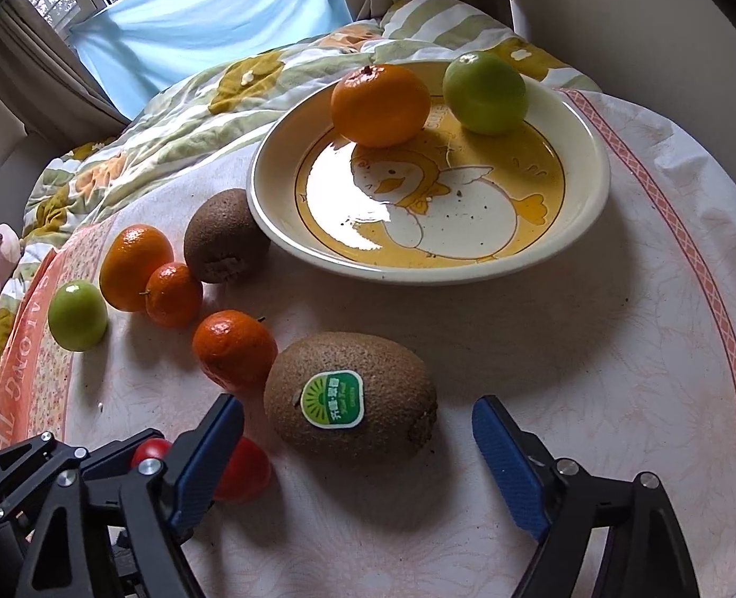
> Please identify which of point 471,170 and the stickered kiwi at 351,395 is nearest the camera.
the stickered kiwi at 351,395
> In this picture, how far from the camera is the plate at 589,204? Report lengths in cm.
11.0 centimeters
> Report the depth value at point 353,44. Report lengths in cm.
73.0 centimeters
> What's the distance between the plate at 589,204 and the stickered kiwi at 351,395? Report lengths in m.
0.122 meters
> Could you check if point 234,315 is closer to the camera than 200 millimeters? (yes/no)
yes
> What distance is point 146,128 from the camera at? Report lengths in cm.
85.3 centimeters
